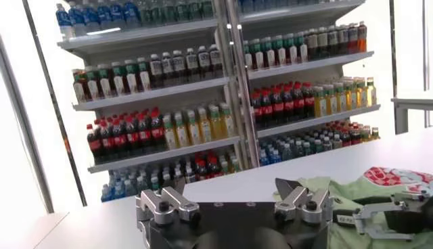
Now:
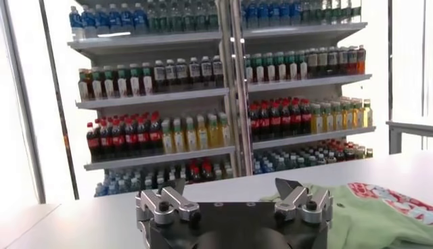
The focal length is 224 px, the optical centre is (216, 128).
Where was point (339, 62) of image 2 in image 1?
[339, 41]
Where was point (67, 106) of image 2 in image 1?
[65, 109]
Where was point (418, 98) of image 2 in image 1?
[420, 72]
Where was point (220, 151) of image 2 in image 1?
[225, 142]
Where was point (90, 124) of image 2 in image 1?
[90, 126]
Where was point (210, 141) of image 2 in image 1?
[213, 132]
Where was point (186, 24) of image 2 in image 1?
[179, 13]
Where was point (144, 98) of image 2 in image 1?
[142, 94]
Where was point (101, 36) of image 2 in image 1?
[91, 34]
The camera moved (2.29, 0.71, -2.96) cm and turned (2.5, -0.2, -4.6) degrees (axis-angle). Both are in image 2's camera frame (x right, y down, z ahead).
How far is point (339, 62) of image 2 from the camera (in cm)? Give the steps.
Match in image 1: (339, 41)
Lens distortion: small
Corrected for the turn = (339, 41) rotated by (-2.5, 0.2, 4.6) degrees = (344, 62)
Disparity in x = 344 - 339 = 5 px, too small to triangulate
Depth by eye ≈ 146.3 cm
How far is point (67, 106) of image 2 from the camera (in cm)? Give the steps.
Match in image 1: (65, 109)
Lens distortion: small
Corrected for the turn = (65, 109) rotated by (-2.5, 0.2, 4.6) degrees = (68, 107)
Disparity in x = 68 - 67 = 1 px, too small to triangulate
Depth by eye ≈ 175.5 cm
